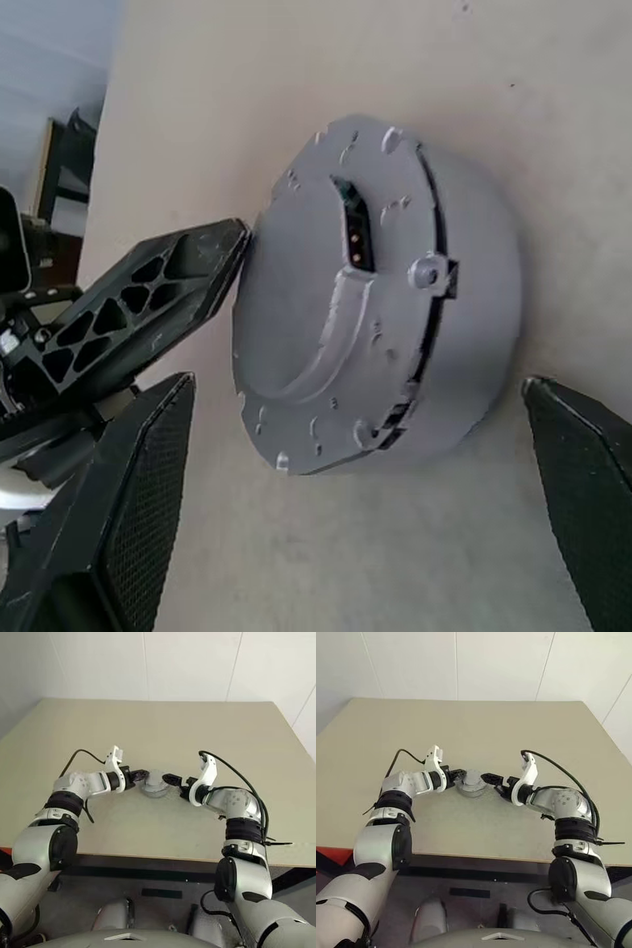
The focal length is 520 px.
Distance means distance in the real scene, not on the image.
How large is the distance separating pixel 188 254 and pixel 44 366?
5.3 centimetres

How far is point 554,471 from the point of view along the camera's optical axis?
0.286 ft

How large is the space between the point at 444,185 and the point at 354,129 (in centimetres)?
3.1

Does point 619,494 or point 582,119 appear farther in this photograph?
point 582,119

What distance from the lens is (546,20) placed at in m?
0.118

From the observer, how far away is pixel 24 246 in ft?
0.558

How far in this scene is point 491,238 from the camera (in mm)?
101

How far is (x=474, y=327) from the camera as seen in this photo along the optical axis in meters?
0.097

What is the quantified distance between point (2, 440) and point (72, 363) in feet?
0.085

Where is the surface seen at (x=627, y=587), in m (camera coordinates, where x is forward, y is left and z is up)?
(0.069, -0.041, -0.036)

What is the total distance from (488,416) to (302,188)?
0.067 metres

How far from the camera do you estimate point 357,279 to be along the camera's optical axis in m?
0.101

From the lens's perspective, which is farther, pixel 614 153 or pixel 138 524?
pixel 614 153

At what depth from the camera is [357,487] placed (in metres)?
0.143

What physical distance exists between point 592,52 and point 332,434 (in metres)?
0.095

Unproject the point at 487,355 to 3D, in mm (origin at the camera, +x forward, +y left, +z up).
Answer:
(101, -33, -8)

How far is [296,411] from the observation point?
4.65 inches

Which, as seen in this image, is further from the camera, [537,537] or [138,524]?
[537,537]

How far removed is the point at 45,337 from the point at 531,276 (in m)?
0.127

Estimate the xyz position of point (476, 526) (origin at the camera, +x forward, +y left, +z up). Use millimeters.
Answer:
(111, -34, -44)

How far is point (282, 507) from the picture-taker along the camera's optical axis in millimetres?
170
